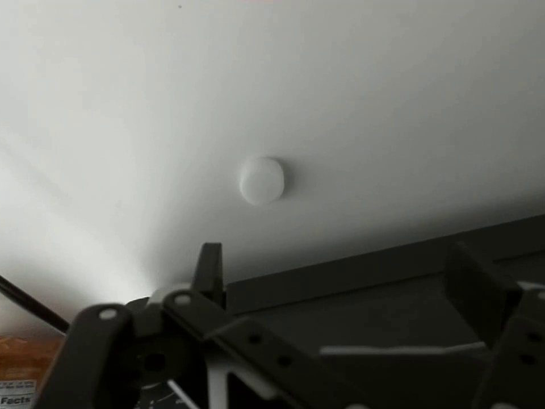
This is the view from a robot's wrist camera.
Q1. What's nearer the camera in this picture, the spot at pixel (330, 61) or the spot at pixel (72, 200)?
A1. The spot at pixel (330, 61)

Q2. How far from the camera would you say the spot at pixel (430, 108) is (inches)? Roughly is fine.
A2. 9 inches

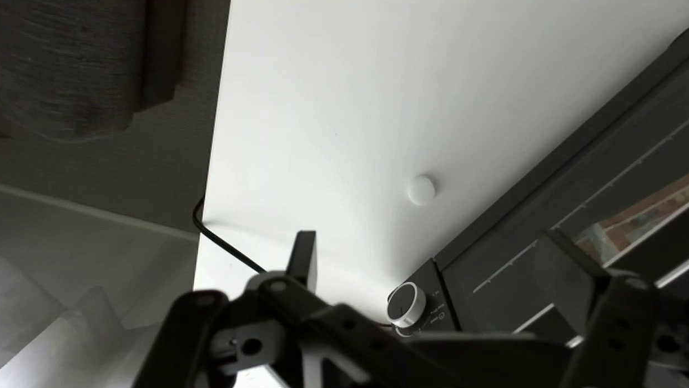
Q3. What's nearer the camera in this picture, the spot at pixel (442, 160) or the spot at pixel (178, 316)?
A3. The spot at pixel (178, 316)

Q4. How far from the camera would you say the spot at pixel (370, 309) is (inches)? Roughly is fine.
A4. 19 inches

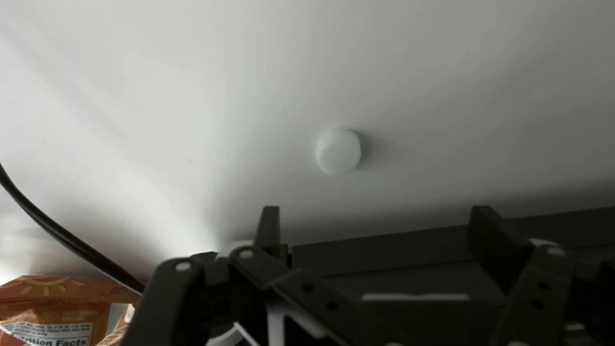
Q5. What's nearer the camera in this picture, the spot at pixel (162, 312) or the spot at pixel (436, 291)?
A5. The spot at pixel (162, 312)

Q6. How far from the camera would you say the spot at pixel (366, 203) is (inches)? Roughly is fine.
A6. 9 inches

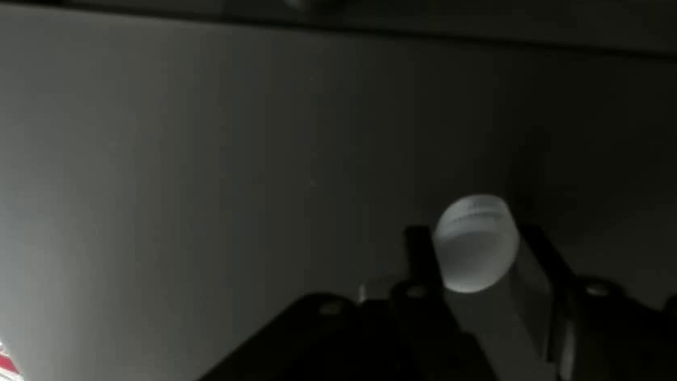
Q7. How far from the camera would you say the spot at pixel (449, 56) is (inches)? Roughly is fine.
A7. 6 inches

